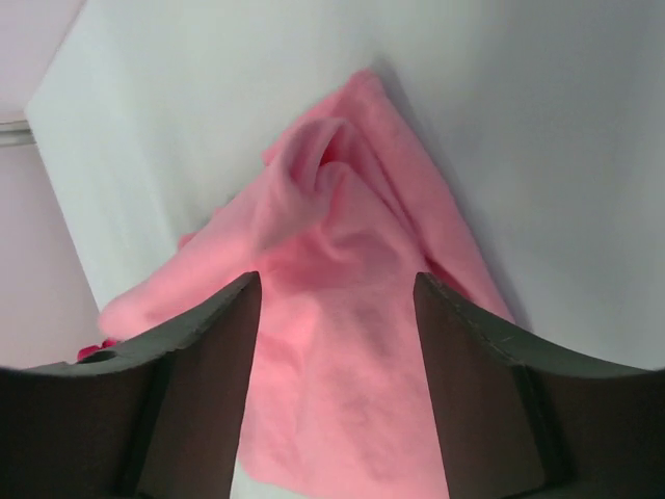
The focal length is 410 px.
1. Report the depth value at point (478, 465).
8.8 centimeters
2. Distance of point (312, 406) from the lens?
18.2 centimeters
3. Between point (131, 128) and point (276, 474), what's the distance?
29.1 centimeters
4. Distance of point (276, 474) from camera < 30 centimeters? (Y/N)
Y
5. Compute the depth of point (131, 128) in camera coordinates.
33.9 centimeters
